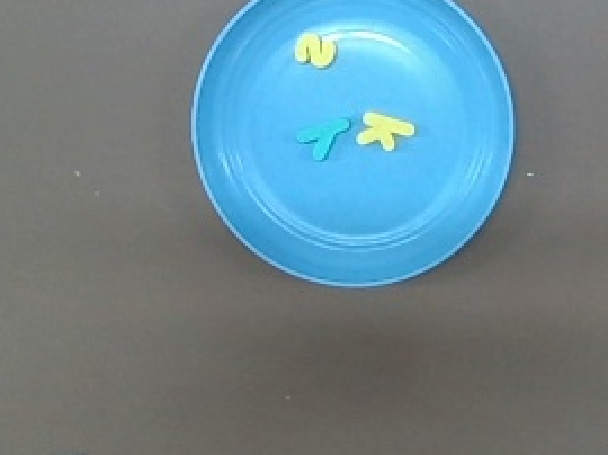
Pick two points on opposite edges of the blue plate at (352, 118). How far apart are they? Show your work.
True size ≈ 19.7 cm
Edge pixels: (192, 126), (512, 126)
Size in pixels = 512 - 192 = 320 px
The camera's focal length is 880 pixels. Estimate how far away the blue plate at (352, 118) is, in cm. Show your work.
Depth = focal length × true size / size in pixels = 880 × 19.7 / 320 = 54.2 cm
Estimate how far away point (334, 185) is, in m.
0.56
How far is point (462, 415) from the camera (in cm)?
58.0
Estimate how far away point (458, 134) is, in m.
0.55
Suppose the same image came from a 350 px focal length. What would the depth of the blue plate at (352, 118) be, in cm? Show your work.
Depth = focal length × true size / size in pixels = 350 × 19.7 / 320 = 21.5 cm
